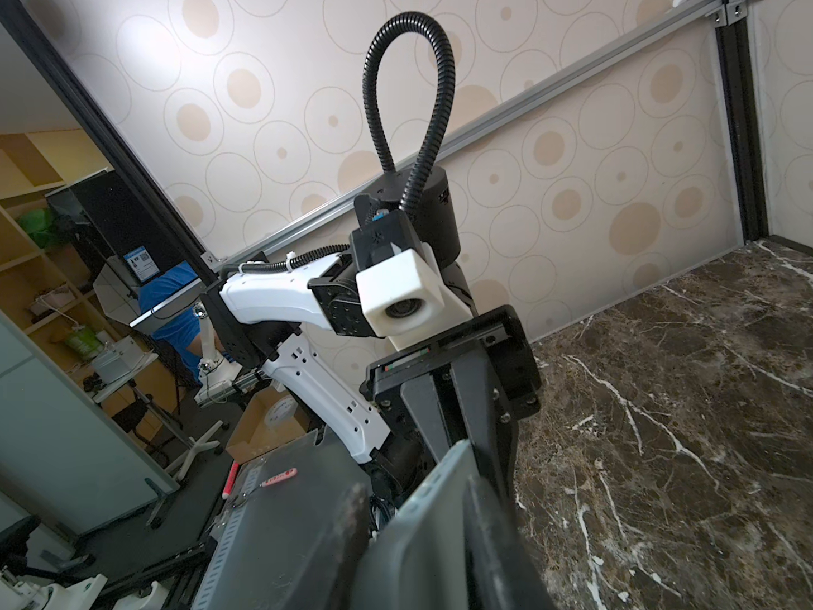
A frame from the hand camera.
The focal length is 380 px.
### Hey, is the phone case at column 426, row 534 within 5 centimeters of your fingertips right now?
Yes

